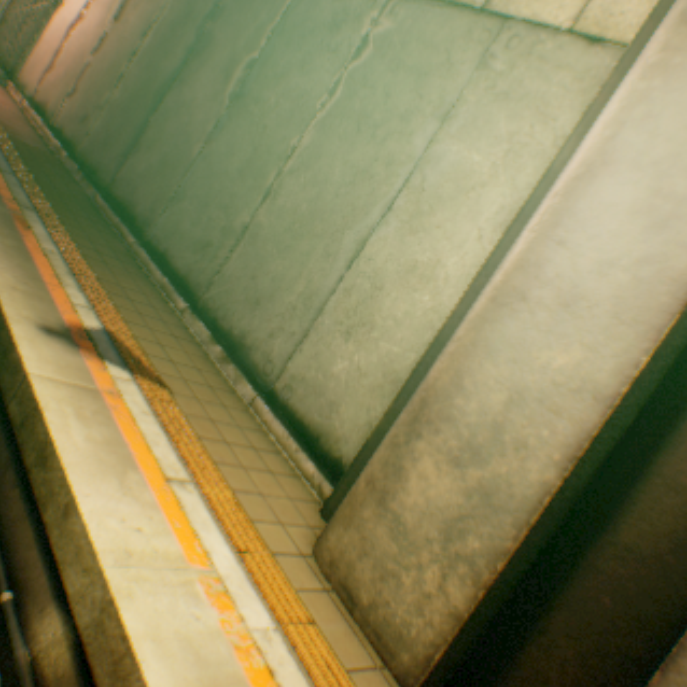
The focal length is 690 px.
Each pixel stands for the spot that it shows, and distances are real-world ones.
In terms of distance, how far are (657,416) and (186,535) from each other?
10.4 feet

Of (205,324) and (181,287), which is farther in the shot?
(181,287)

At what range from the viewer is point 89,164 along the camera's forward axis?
12414 mm

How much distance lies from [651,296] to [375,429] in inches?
105

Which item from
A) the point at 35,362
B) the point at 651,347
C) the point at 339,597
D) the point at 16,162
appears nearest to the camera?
the point at 651,347

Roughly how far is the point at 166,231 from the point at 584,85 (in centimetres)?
625

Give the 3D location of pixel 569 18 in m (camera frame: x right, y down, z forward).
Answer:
(2.13, -3.08, 6.12)

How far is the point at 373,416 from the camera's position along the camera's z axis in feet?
21.5

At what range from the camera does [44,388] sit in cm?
539

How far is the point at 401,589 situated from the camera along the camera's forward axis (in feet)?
16.2

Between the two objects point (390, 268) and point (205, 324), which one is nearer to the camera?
point (390, 268)

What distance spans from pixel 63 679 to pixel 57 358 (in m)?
2.69

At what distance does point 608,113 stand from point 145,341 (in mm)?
5038

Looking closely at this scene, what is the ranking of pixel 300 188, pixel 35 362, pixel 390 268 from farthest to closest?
pixel 300 188 → pixel 390 268 → pixel 35 362

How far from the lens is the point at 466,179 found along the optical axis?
653 cm

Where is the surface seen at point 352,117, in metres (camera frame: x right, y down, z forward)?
(0.11, -2.71, 7.88)

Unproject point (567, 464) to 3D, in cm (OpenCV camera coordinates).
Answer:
(139, 72, 437)

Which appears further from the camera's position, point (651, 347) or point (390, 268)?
point (390, 268)

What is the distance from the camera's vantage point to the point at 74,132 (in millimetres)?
13356

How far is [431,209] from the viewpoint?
674cm

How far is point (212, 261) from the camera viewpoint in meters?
9.00

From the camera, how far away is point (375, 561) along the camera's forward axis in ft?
16.9

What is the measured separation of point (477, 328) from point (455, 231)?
171cm
